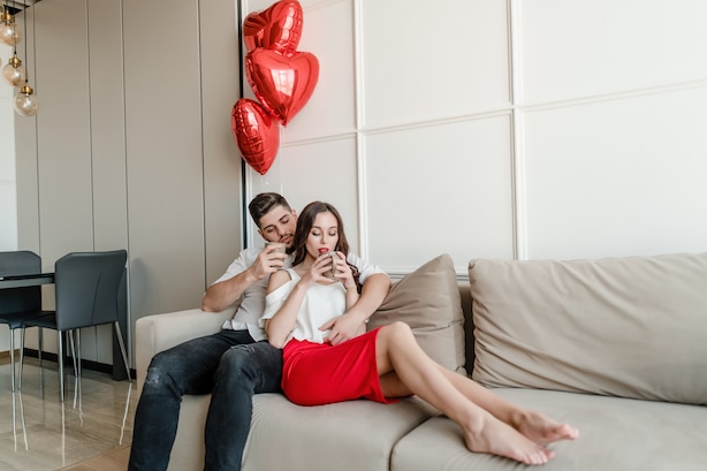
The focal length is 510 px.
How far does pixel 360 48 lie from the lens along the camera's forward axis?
266 centimetres

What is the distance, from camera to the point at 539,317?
1.79 m

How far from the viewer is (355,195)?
8.88 feet

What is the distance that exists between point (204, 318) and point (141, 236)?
5.33 ft

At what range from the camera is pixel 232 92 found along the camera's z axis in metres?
3.13

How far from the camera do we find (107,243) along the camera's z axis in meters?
3.89

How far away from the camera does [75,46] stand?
407cm

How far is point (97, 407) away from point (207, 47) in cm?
235

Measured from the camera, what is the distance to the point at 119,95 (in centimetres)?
377

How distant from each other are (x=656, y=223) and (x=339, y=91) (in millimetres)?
1656

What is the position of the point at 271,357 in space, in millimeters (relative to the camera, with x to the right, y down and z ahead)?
(-300, 445, 1846)

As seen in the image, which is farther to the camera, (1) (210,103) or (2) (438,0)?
(1) (210,103)

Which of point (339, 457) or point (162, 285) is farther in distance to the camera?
point (162, 285)

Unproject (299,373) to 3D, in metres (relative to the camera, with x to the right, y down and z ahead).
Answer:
(-0.18, 0.48, 1.75)

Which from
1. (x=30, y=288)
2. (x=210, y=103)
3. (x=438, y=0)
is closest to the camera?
(x=438, y=0)

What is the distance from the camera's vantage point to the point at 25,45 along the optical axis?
4479 millimetres

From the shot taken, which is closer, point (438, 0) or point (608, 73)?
point (608, 73)

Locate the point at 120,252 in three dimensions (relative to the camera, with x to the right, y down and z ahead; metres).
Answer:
(-1.61, 0.12, 3.50)

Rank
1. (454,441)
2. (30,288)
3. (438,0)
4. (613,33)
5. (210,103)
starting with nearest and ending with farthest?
(454,441)
(613,33)
(438,0)
(210,103)
(30,288)

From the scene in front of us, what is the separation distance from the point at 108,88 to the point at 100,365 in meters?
2.15

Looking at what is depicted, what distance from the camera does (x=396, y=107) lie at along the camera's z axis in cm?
255

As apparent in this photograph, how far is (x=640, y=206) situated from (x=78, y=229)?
3947 mm

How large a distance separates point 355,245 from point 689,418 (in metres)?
1.66
